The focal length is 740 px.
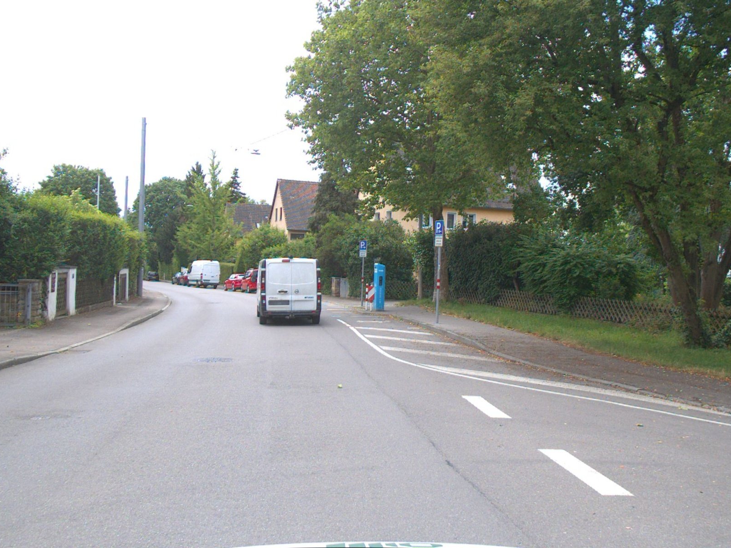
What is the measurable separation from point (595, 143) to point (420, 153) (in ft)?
50.3

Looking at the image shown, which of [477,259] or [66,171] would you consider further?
[66,171]

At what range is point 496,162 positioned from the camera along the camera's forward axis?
16986mm

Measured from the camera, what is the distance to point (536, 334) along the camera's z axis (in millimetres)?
18891

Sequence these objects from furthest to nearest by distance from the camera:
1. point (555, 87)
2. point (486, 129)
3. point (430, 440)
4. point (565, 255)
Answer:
point (565, 255)
point (486, 129)
point (555, 87)
point (430, 440)

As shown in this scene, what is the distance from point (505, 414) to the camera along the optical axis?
27.7 ft

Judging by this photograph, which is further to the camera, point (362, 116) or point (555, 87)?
point (362, 116)

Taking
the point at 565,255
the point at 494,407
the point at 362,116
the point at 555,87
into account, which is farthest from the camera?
the point at 362,116

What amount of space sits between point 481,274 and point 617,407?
72.1 ft

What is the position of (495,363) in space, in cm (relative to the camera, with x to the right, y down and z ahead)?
(240, 157, 1363)

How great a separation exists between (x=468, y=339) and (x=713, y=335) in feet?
21.5

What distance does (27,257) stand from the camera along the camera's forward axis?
61.8 feet

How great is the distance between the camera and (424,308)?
97.5ft

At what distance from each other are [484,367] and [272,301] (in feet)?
31.9

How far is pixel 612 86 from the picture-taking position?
42.8 ft

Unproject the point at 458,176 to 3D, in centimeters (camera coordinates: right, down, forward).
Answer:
(381, -382, 3031)

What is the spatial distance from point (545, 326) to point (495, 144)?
22.6ft

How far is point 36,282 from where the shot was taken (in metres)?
18.3

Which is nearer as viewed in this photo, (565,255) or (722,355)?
(722,355)

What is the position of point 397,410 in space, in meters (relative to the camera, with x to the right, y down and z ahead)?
(0.37, 1.50, 8.54)

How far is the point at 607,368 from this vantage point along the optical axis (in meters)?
12.8

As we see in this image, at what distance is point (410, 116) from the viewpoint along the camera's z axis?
29724 mm

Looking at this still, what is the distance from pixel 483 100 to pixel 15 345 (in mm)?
10696
